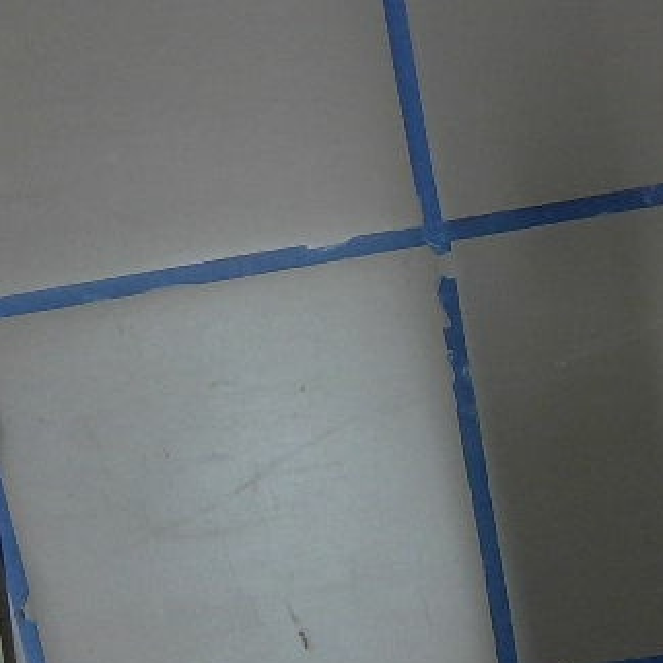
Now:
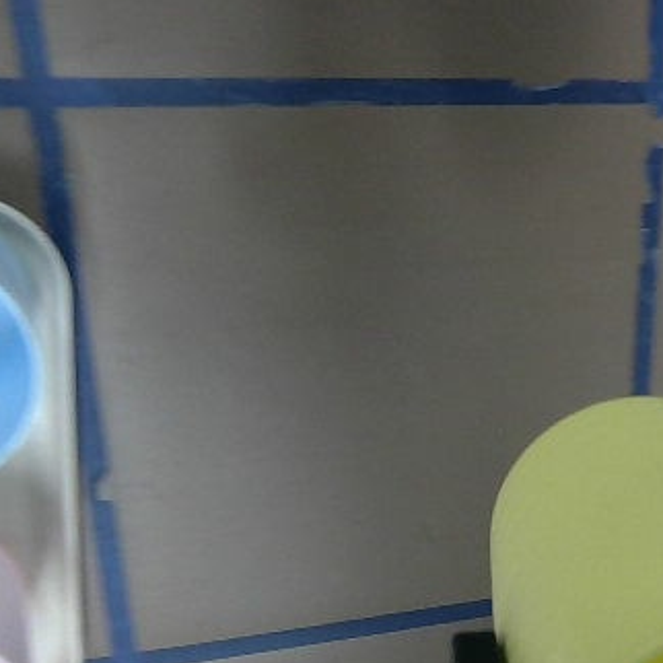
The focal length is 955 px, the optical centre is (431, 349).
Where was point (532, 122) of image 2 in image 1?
[327, 278]
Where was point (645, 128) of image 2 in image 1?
[430, 268]
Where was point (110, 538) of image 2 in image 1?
[43, 651]
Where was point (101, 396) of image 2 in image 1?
[21, 534]
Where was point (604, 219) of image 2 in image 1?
[411, 348]
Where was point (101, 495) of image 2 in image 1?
[32, 615]
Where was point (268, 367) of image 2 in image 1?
[146, 501]
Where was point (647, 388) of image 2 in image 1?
[493, 493]
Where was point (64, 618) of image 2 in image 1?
out of view
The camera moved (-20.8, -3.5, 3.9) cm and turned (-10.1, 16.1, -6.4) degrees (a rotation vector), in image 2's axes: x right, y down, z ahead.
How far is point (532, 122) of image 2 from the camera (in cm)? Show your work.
Same point in image 1: (327, 278)
Lens distortion: small
Without the rotation = (327, 278) rotated by (10.1, -16.1, 6.4) degrees = (51, 63)
Shift in x = 51 − 532 = -481 px
Pixels from centre = 51 − 431 = -380 px
Depth = (focal length × move right − pixels from centre × move ahead) ÷ shift = (955 × (-20.8) − (-380) × 3.9) ÷ (-481) = (-19864 − (-1482)) ÷ (-481) = -18382 ÷ (-481) = 38.2 cm
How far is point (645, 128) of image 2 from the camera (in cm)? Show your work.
Same point in image 1: (430, 268)
Lens distortion: small
Without the rotation = (430, 268) rotated by (10.1, -16.1, 6.4) degrees = (169, 71)
Shift in x = 169 − 645 = -476 px
Pixels from centre = 169 − 431 = -262 px
Depth = (focal length × move right − pixels from centre × move ahead) ÷ shift = (955 × (-20.8) − (-262) × 3.9) ÷ (-476) = (-19864 − (-1021.8)) ÷ (-476) = -18842.2 ÷ (-476) = 39.6 cm
